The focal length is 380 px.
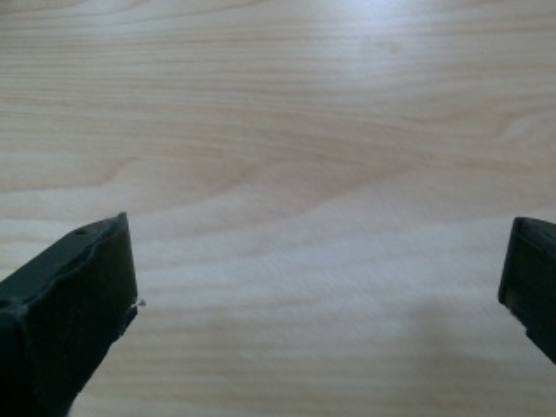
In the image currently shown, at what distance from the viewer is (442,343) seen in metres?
0.11

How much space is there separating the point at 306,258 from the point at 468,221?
2.26 inches

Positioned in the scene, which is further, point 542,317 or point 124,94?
point 124,94

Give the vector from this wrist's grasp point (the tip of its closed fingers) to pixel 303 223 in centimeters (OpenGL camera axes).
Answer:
(-0.2, 0.1, -2.2)

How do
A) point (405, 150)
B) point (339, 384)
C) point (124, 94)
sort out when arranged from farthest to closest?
point (124, 94), point (405, 150), point (339, 384)

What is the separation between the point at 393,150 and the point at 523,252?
7.2 cm

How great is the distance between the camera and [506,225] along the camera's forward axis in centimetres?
12.8

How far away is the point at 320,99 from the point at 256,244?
6.7cm

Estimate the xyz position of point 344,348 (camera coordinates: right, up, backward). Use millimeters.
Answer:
(21, -43, -116)

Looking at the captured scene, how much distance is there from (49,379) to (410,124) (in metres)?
0.14

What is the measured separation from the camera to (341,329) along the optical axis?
0.12 meters

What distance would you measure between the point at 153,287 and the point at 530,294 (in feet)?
0.36

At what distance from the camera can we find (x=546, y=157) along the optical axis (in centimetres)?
13.6

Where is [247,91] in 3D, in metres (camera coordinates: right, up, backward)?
(-0.013, 0.050, -0.162)

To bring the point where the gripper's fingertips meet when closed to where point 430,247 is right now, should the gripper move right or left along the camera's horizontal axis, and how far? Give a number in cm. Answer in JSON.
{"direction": "right", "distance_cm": 4.0}

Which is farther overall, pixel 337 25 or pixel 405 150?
pixel 337 25

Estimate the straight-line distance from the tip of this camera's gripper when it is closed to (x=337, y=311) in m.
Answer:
0.03

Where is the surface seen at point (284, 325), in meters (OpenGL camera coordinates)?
(0.002, -0.038, -0.121)

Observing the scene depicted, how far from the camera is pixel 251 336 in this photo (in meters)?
0.12

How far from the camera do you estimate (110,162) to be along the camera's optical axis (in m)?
0.15

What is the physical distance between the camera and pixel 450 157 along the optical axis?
14.0cm

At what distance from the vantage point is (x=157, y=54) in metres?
0.17

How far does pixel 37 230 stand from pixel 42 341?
0.10 m

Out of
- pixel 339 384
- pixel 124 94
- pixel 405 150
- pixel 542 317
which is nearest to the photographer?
pixel 542 317

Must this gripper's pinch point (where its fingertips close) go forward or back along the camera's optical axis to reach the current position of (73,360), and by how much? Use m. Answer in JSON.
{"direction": "back", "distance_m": 0.045}

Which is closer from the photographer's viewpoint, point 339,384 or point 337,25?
point 339,384

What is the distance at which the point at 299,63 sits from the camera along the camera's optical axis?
165 mm
